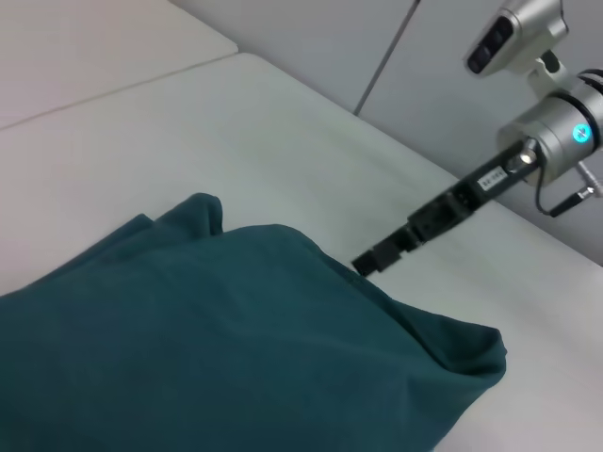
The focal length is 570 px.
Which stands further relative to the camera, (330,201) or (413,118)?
(413,118)

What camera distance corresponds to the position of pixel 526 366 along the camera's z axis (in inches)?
19.76

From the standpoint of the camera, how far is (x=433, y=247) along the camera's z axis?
0.598 metres

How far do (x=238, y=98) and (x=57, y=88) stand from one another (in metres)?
0.212

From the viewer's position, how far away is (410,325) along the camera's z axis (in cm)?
46.1

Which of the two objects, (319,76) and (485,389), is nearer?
(485,389)

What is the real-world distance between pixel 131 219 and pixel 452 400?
26.6 centimetres

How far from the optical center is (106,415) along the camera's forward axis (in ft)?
0.997

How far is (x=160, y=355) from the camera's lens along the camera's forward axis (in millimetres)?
346

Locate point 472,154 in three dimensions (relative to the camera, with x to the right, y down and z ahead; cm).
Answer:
(23.6, -9.9, 76.7)

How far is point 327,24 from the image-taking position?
2.510 ft

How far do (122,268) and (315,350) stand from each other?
143 millimetres

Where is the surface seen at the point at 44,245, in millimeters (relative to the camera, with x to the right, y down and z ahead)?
(-163, 10, 378)

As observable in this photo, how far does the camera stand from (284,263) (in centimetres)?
46.3

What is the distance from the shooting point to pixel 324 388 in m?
0.380

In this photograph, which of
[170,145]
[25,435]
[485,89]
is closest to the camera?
[25,435]

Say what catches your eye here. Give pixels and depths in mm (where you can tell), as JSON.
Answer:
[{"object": "blue light", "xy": [581, 133]}, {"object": "shirt", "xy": [217, 340], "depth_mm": 374}]

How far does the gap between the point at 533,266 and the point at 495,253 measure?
0.176ft
